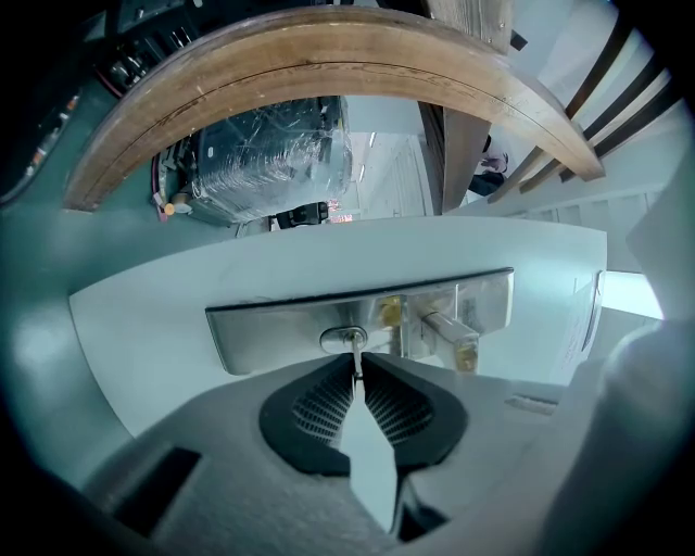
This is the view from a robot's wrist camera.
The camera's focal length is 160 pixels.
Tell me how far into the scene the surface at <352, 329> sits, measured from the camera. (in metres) Roughly 0.115 m
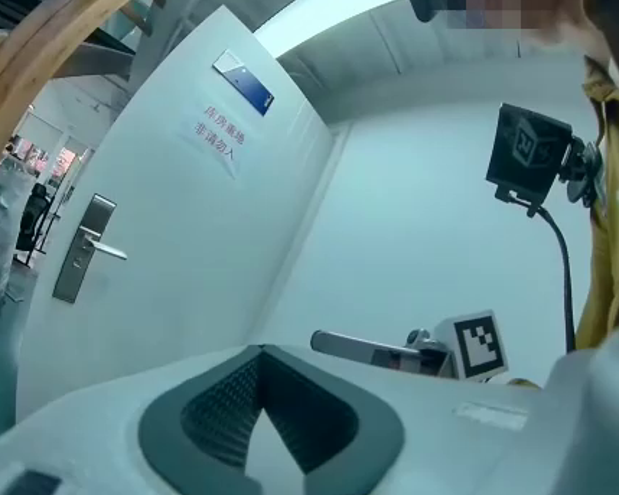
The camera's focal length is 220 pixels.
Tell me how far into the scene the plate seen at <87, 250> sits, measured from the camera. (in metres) Roughly 0.411 m
